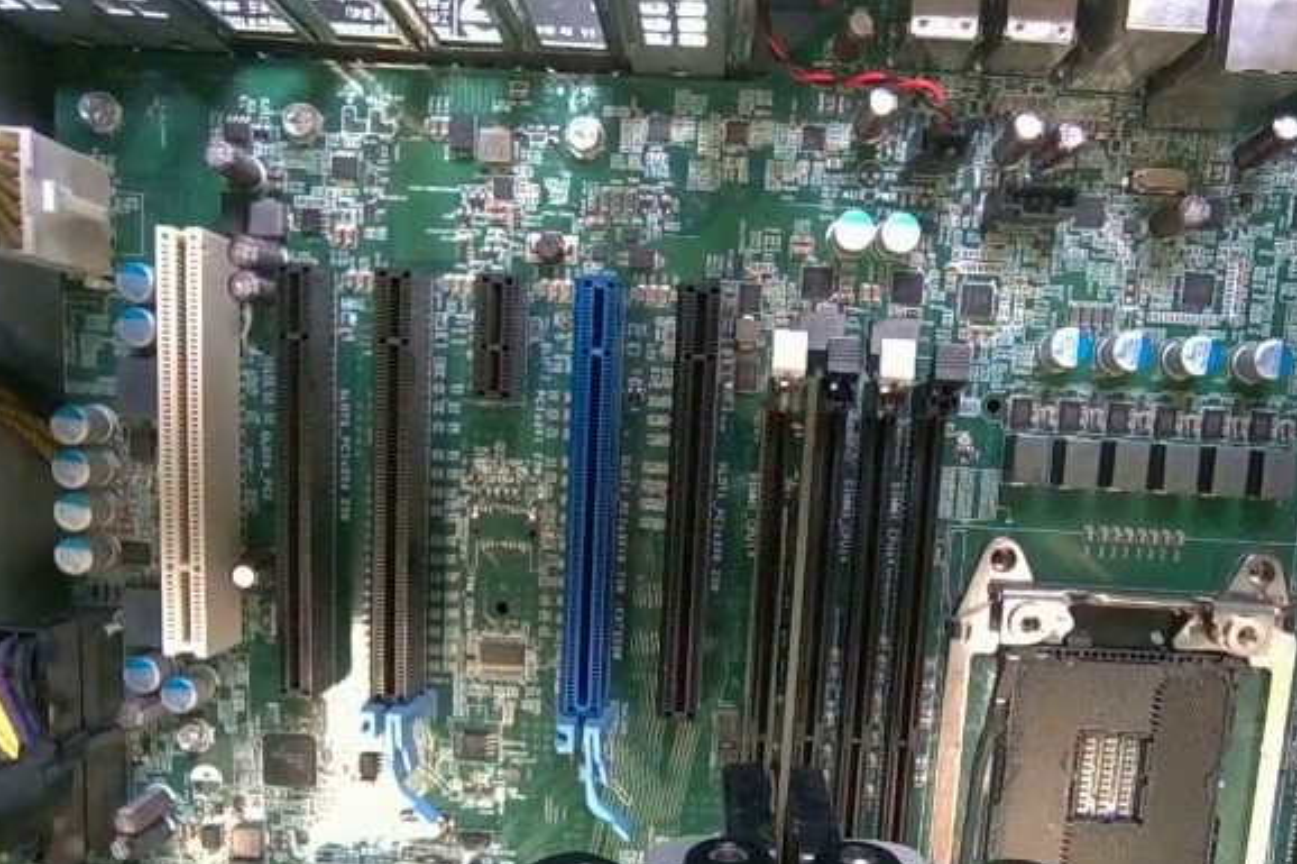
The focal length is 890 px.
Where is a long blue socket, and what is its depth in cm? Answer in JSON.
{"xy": [591, 492], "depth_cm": 18.1}
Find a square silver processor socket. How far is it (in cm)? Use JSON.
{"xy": [1114, 748], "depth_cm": 19.3}
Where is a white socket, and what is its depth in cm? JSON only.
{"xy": [194, 447], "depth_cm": 17.2}
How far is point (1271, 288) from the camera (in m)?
0.181
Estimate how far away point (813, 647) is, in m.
0.189
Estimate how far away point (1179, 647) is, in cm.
18.9
